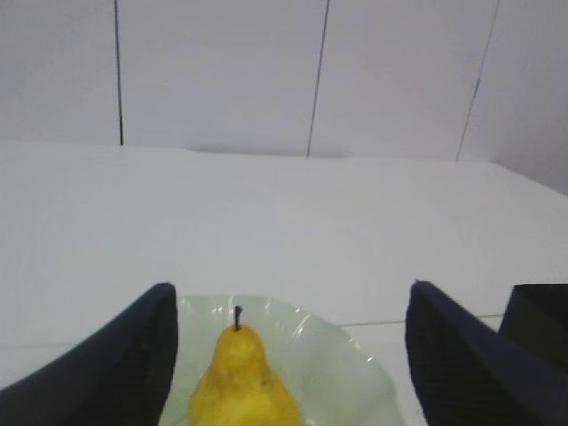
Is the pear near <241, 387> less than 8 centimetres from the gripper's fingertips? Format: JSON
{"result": false}

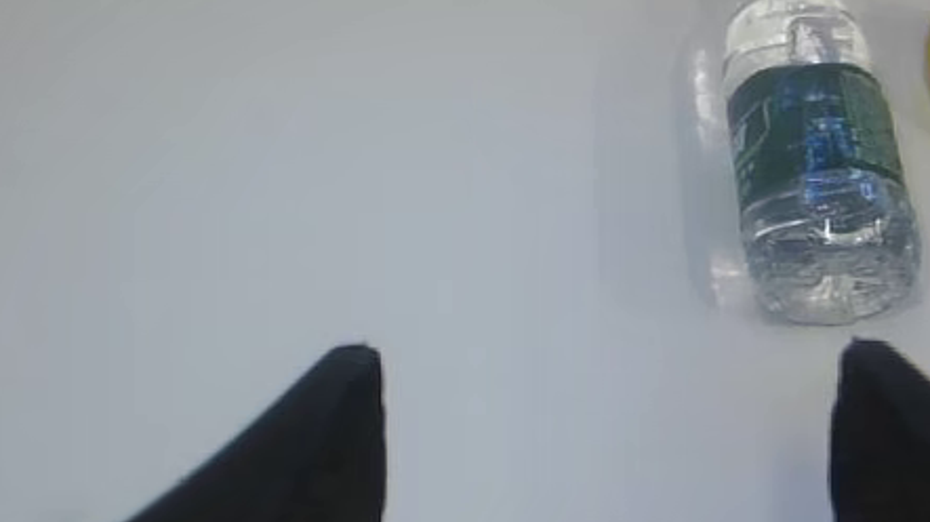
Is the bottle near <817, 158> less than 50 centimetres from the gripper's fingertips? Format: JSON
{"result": true}

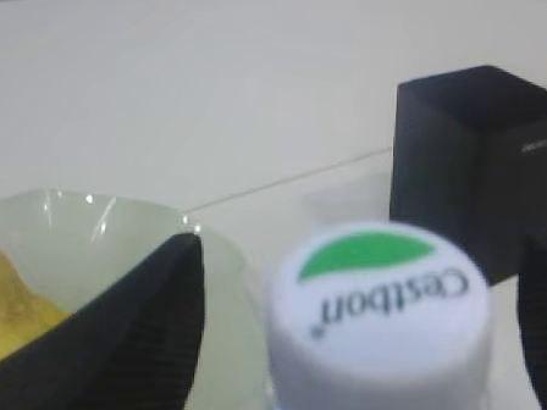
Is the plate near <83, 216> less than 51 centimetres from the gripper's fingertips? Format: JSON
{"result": true}

